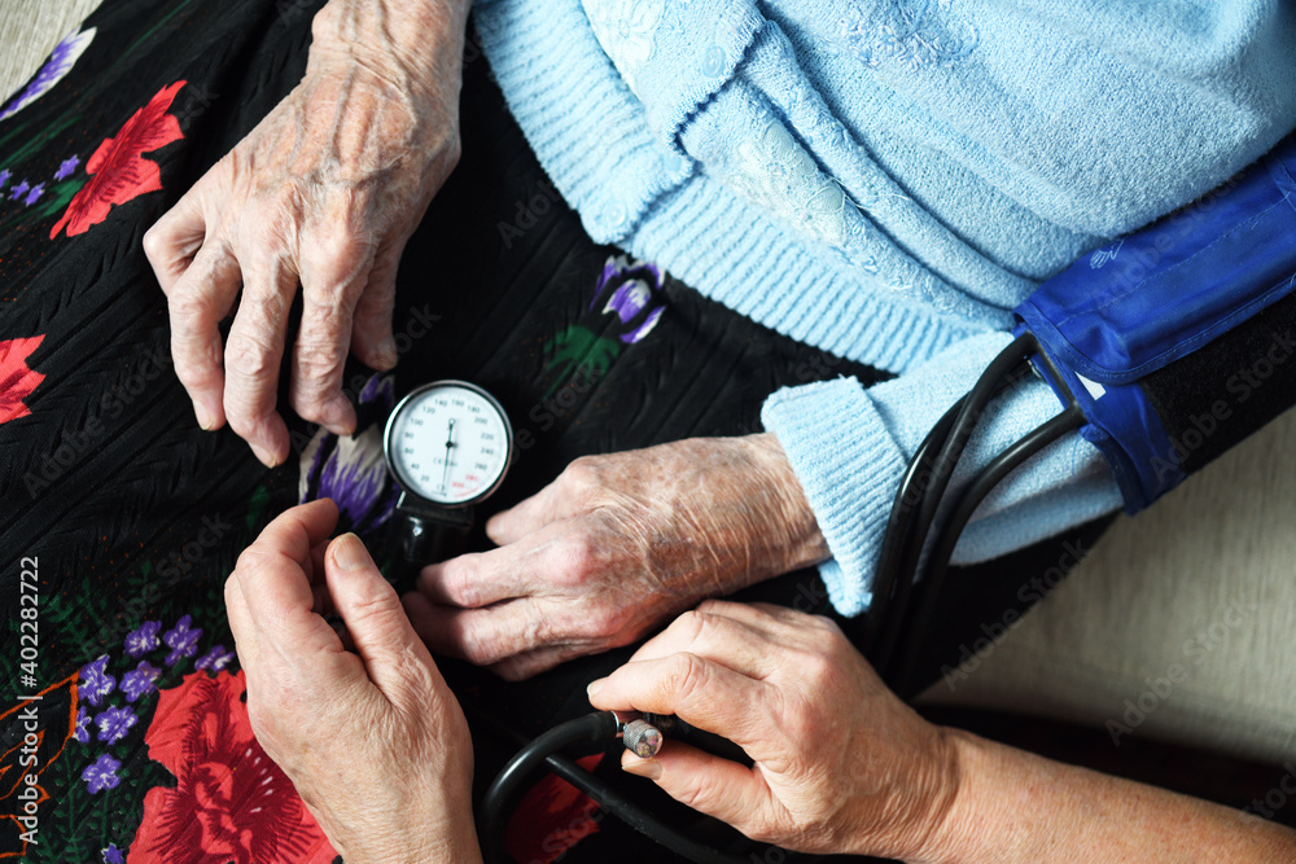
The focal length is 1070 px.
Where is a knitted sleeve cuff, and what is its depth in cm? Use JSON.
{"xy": [841, 477], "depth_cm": 41.5}
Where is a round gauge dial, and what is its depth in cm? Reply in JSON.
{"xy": [449, 443], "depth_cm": 41.6}
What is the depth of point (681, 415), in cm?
44.7
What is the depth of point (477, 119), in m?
0.45
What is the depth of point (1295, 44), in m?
0.38
